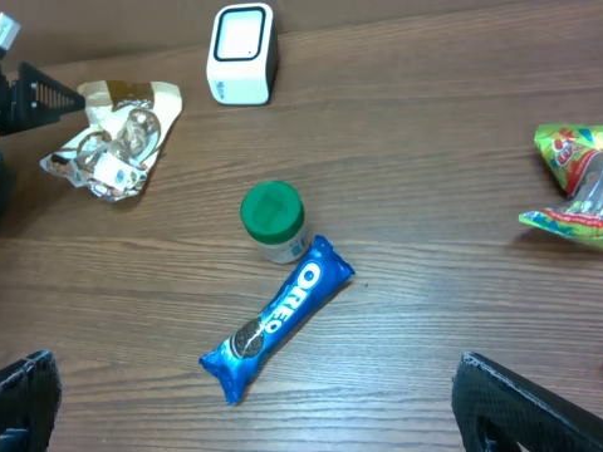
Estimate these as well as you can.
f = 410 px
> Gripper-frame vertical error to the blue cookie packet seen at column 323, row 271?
Go 153 mm down.
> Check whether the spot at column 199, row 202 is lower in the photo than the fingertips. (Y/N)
N.
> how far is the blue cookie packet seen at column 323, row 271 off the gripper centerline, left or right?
About 71 mm to the right.
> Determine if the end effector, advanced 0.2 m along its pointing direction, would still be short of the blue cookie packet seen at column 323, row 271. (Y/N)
Y
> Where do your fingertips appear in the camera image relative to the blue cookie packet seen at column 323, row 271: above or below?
The fingertips appear below the blue cookie packet seen at column 323, row 271 in the camera image.
